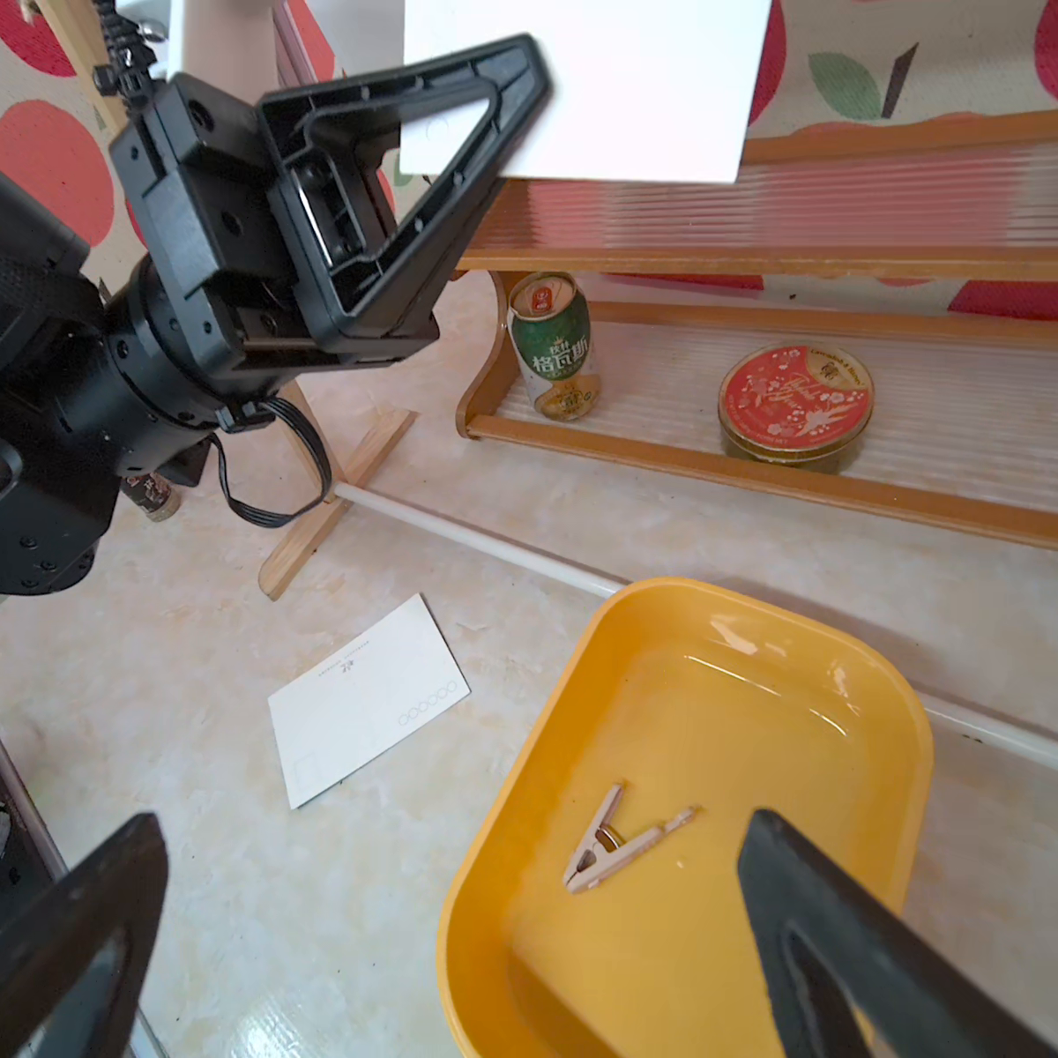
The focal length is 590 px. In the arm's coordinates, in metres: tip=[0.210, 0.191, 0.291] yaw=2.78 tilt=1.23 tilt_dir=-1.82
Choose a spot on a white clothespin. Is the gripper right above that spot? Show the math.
White clothespin: at (604, 853)
Spot straight below the gripper: (622, 1022)
Offset right in the picture ~ 0.004 m
Offset up in the picture ~ 0.068 m
Picture right, in the arm's axes = (cos(yaw), sin(yaw)) = (cos(2.78), sin(2.78)) = (-0.935, 0.354)
Picture up, in the arm's axes = (-sin(yaw), cos(yaw)) = (-0.354, -0.935)
Move = offset right * picture right + offset up * picture up = 0.004 * (-0.935, 0.354) + 0.068 * (-0.354, -0.935) = (-0.028, -0.062) m
New position = tip + move = (0.210, 0.191) + (-0.028, -0.062) = (0.182, 0.129) m
Distance to move = sqrt((-0.028)**2 + (-0.062)**2) = 0.068 m
Lined up (within 0.02 m)? 0.068 >= 0.02, so no
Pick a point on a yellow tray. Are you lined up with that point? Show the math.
Yellow tray: at (716, 703)
Spot straight below the gripper: (622, 1022)
Offset right in the picture ~ 0.084 m
Offset up in the picture ~ 0.141 m
Picture right, in the arm's axes = (cos(yaw), sin(yaw)) = (cos(2.78), sin(2.78)) = (-0.935, 0.354)
Picture up, in the arm's axes = (-sin(yaw), cos(yaw)) = (-0.354, -0.935)
Move = offset right * picture right + offset up * picture up = 0.084 * (-0.935, 0.354) + 0.141 * (-0.354, -0.935) = (-0.128, -0.102) m
New position = tip + move = (0.210, 0.191) + (-0.128, -0.102) = (0.082, 0.089) m
Distance to move = sqrt((-0.128)**2 + (-0.102)**2) = 0.164 m
Lined up (within 0.02 m)? 0.164 >= 0.02, so no
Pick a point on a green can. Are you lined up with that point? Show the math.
Green can: at (551, 310)
Spot straight below the gripper: (622, 1022)
Offset right in the picture ~ 0.033 m (measured in the arm's xy plane; from this camera angle, the point appears left of the landing spot)
Offset up in the picture ~ 0.393 m
Picture right, in the arm's axes = (cos(yaw), sin(yaw)) = (cos(2.78), sin(2.78)) = (-0.935, 0.354)
Picture up, in the arm's axes = (-sin(yaw), cos(yaw)) = (-0.354, -0.935)
Move = offset right * picture right + offset up * picture up = 0.033 * (-0.935, 0.354) + 0.393 * (-0.354, -0.935) = (-0.170, -0.356) m
New position = tip + move = (0.210, 0.191) + (-0.170, -0.356) = (0.040, -0.165) m
Distance to move = sqrt((-0.170)**2 + (-0.356)**2) = 0.395 m
Lined up (within 0.02 m)? 0.395 >= 0.02, so no
